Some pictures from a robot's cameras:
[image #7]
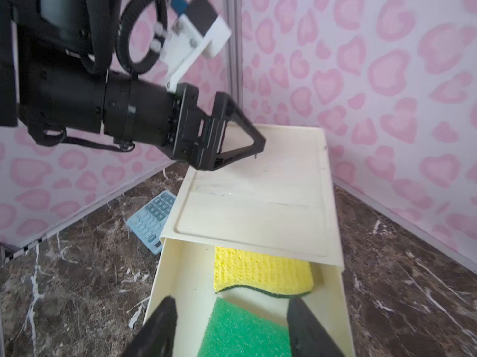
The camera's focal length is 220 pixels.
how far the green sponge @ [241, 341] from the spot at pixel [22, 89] They're about 26.5 cm apart.
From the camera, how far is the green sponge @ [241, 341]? Estimated at 20.9 cm.
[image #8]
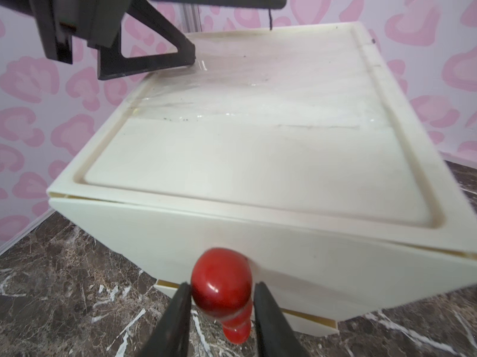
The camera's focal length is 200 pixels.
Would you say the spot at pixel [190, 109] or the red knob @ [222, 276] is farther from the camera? The spot at pixel [190, 109] is farther.
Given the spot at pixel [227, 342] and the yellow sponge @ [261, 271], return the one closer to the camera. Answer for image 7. It's the spot at pixel [227, 342].
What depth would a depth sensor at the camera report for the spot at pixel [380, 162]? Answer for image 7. Its depth is about 49.1 cm.
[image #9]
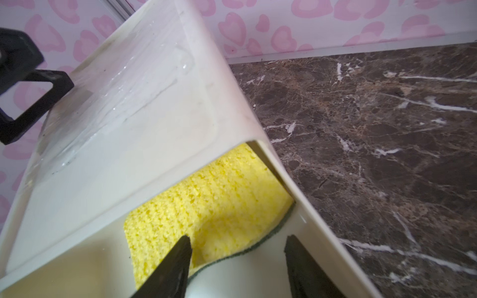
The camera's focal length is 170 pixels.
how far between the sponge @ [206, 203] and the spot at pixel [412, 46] Roughly 39.4 cm.
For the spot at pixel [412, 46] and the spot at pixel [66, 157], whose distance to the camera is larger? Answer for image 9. The spot at pixel [412, 46] is further away.
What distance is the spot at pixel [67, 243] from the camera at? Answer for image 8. Close to 31.7 cm.
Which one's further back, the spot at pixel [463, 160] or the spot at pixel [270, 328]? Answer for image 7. The spot at pixel [463, 160] is the farther one.
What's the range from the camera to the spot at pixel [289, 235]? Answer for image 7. It's roughly 22.7 cm from the lens.
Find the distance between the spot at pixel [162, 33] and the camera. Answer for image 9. I'd estimate 13.5 cm.
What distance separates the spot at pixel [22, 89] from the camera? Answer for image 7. 14.6 cm, roughly.
